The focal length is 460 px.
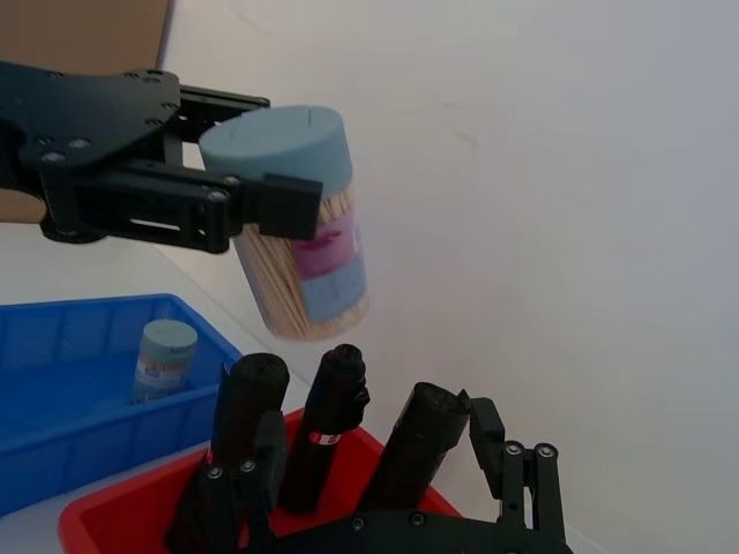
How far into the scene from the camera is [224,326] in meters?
0.646

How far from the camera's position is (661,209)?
35.2 centimetres

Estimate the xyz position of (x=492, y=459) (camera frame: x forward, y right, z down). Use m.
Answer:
(0.141, 0.039, 0.057)

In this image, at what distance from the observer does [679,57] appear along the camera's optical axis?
13.34 inches

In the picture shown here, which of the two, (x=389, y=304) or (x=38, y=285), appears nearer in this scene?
(x=389, y=304)

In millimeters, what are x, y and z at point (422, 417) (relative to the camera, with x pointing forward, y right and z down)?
(336, 41, 103)

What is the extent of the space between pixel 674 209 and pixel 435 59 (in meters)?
0.263

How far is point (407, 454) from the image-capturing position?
1.132ft

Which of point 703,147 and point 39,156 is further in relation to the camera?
point 703,147

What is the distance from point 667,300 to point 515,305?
121mm

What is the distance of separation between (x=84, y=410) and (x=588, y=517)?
469mm

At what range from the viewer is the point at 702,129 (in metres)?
0.333

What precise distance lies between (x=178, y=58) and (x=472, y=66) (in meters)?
0.519

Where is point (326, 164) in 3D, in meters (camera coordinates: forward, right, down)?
(0.150, -0.013, -0.037)

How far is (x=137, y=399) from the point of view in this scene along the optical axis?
44.9 centimetres

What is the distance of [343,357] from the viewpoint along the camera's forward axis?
0.357 metres

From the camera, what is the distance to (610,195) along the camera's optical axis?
37.3cm

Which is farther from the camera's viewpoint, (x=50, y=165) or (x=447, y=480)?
(x=447, y=480)

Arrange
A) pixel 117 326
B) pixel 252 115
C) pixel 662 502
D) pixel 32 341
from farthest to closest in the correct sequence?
pixel 117 326 → pixel 32 341 → pixel 662 502 → pixel 252 115

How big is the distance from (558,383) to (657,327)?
94 millimetres

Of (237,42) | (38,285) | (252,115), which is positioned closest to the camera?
(252,115)

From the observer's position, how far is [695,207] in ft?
1.110

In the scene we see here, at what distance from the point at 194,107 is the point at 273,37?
1.587 feet
